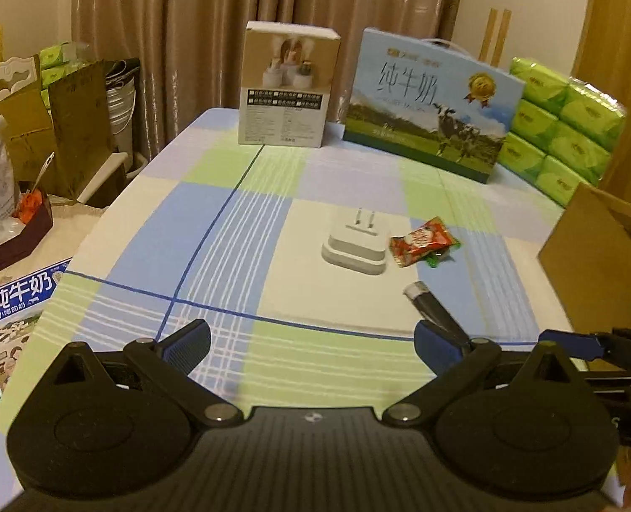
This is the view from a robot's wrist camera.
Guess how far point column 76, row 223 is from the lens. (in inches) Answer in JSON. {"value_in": 25.5}
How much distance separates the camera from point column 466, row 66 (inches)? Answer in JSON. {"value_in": 14.7}
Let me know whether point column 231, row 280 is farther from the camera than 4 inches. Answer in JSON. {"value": true}
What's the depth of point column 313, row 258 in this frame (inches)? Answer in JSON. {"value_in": 11.9}
